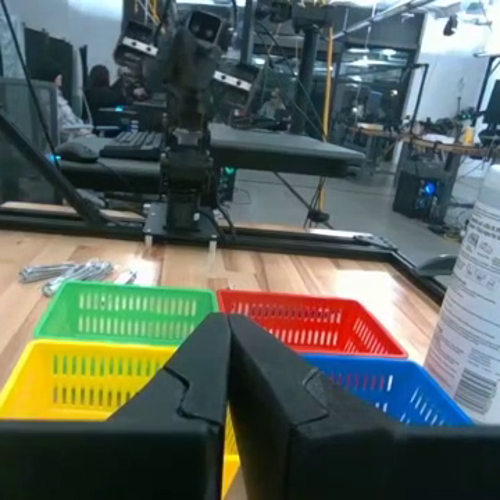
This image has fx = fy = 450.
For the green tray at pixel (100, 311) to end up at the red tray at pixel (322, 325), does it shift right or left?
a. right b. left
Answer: a.
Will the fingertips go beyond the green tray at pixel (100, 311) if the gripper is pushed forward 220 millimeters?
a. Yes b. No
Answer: b.
